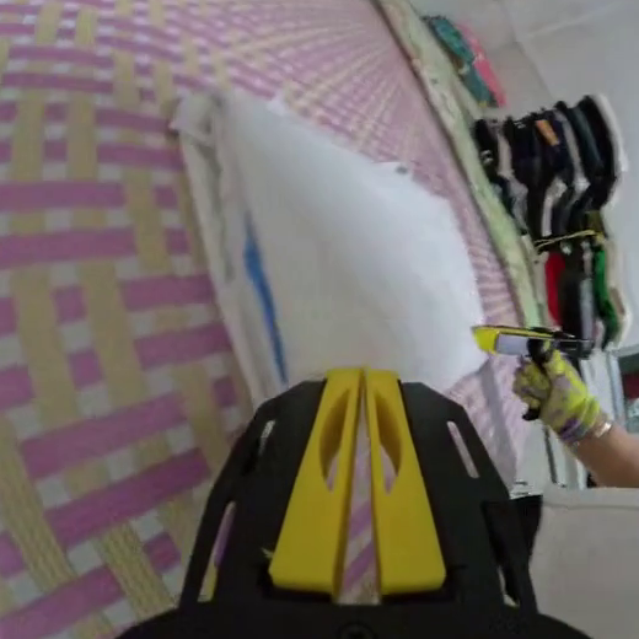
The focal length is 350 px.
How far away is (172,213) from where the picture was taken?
159mm

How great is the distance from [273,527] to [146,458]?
0.246 feet

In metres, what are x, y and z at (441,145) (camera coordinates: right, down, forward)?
(0.259, -0.400, 0.706)

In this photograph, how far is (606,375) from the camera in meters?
1.489

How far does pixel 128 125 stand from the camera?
153 mm

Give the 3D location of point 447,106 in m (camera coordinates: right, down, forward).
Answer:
(0.315, -0.580, 0.798)

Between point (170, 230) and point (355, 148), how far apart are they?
0.838ft

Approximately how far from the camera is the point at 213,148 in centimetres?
19.0

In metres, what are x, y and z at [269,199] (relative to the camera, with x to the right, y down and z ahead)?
(-0.030, -0.071, 0.201)

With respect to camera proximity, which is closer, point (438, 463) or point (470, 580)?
point (470, 580)

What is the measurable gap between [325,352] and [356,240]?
9.5 centimetres

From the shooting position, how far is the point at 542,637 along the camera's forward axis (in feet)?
0.108

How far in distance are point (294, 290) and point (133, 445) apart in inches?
4.56

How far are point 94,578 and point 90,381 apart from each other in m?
0.069

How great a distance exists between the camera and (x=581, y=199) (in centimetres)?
81.5

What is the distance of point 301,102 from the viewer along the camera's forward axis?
29.3 centimetres

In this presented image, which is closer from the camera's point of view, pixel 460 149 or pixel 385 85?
pixel 385 85

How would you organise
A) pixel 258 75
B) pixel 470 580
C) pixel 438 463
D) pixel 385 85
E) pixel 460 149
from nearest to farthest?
pixel 470 580 < pixel 438 463 < pixel 258 75 < pixel 385 85 < pixel 460 149

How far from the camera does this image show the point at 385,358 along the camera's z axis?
9.38 inches

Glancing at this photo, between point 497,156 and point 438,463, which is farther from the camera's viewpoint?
point 497,156

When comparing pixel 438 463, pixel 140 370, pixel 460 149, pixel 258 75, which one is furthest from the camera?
pixel 460 149

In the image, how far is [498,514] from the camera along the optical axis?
6.2 centimetres

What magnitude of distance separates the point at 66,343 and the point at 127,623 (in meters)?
0.102
